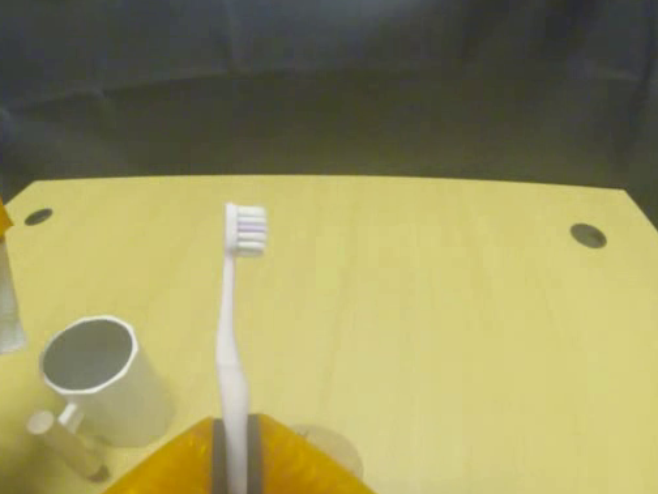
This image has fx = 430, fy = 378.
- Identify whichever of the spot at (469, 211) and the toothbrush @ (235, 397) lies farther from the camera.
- the spot at (469, 211)
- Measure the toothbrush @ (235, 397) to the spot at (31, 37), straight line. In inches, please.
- roughly 33.3 inches
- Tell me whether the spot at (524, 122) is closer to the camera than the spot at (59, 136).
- yes
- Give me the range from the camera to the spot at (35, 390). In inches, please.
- roughly 11.6 inches
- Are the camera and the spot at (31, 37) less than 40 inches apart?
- yes
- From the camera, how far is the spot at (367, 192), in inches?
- roughly 23.5 inches
